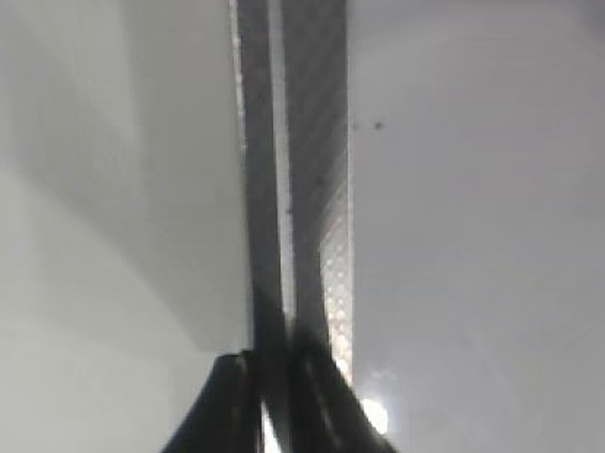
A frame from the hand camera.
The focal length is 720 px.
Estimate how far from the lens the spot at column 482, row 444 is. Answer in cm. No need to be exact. 15 centimetres
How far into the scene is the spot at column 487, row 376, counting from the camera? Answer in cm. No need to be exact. 14 centimetres
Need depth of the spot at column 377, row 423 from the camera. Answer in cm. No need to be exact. 14 centimetres
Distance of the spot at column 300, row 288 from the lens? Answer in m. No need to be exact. 0.12 metres
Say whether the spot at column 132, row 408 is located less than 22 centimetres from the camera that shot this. Yep
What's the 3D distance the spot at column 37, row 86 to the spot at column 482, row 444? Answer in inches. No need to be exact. 4 inches
